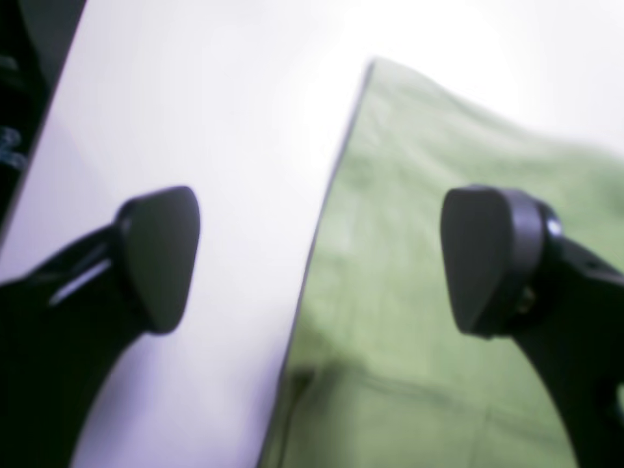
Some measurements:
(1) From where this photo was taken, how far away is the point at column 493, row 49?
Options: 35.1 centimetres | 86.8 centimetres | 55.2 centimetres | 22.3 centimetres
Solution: 22.3 centimetres
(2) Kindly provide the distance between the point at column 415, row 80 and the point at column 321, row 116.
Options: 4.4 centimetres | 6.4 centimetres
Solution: 6.4 centimetres
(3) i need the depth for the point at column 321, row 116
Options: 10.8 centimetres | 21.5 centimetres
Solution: 21.5 centimetres
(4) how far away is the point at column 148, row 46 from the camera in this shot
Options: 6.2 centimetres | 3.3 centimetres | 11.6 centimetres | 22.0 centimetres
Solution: 22.0 centimetres
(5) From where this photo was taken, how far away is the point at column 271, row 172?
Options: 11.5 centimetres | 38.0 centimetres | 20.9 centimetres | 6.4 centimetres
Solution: 20.9 centimetres
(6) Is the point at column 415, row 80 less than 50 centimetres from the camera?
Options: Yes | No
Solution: Yes
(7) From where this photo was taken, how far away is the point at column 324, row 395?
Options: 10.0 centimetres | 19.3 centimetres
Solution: 19.3 centimetres
